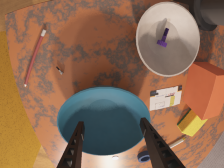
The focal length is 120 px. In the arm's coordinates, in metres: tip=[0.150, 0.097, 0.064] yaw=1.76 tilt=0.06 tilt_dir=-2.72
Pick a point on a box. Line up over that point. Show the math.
Box: at (206, 89)
Spot straight below the gripper: (108, 87)
Offset right in the image ≈ 0.189 m
Offset up in the image ≈ 0.004 m
Image right, in the arm's axes = (cos(yaw), sin(yaw)) = (cos(1.76), sin(1.76)) = (-0.188, 0.982)
Image up, in the arm's axes = (-sin(yaw), cos(yaw)) = (-0.982, -0.188)
Move = offset right · image right + offset up · image up = 0.189 · (-0.188, 0.982) + 0.004 · (-0.982, -0.188) = (-0.039, 0.185) m
Goal = tip + move = (0.150, 0.097) + (-0.039, 0.185) = (0.111, 0.282) m
Distance to move = √((-0.039)² + 0.185²) = 0.189 m
Already lined up (within 0.02 m)? 0.189 ≥ 0.02, so no
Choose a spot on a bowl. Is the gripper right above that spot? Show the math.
Bowl: at (104, 119)
Spot straight below the gripper: (108, 87)
Offset right in the image ≈ -0.010 m
Offset up in the image ≈ -0.096 m
Image right, in the arm's axes = (cos(yaw), sin(yaw)) = (cos(1.76), sin(1.76)) = (-0.188, 0.982)
Image up, in the arm's axes = (-sin(yaw), cos(yaw)) = (-0.982, -0.188)
Move = offset right · image right + offset up · image up = -0.010 · (-0.188, 0.982) + (-0.096) · (-0.982, -0.188) = (0.096, 0.008) m
Goal = tip + move = (0.150, 0.097) + (0.096, 0.008) = (0.246, 0.105) m
Distance to move = √(0.096² + 0.008²) = 0.096 m
Lined up (within 0.02 m)? 0.096 ≥ 0.02, so no
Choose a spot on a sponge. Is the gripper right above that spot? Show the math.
Sponge: at (190, 123)
Spot straight below the gripper: (108, 87)
Offset right in the image ≈ 0.217 m
Offset up in the image ≈ -0.116 m
Image right, in the arm's axes = (cos(yaw), sin(yaw)) = (cos(1.76), sin(1.76)) = (-0.188, 0.982)
Image up, in the arm's axes = (-sin(yaw), cos(yaw)) = (-0.982, -0.188)
Move = offset right · image right + offset up · image up = 0.217 · (-0.188, 0.982) + (-0.116) · (-0.982, -0.188) = (0.073, 0.235) m
Goal = tip + move = (0.150, 0.097) + (0.073, 0.235) = (0.223, 0.332) m
Distance to move = √(0.073² + 0.235²) = 0.246 m
Lined up (within 0.02 m)? 0.246 ≥ 0.02, so no
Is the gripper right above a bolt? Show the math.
Bolt: at (60, 70)
Spot straight below the gripper: (108, 87)
Offset right in the image ≈ -0.091 m
Offset up in the image ≈ 0.028 m
Image right, in the arm's axes = (cos(yaw), sin(yaw)) = (cos(1.76), sin(1.76)) = (-0.188, 0.982)
Image up, in the arm's axes = (-sin(yaw), cos(yaw)) = (-0.982, -0.188)
Move = offset right · image right + offset up · image up = -0.091 · (-0.188, 0.982) + 0.028 · (-0.982, -0.188) = (-0.010, -0.095) m
Goal = tip + move = (0.150, 0.097) + (-0.010, -0.095) = (0.140, 0.002) m
Distance to move = √((-0.010)² + (-0.095)²) = 0.096 m
Lined up (within 0.02 m)? 0.096 ≥ 0.02, so no
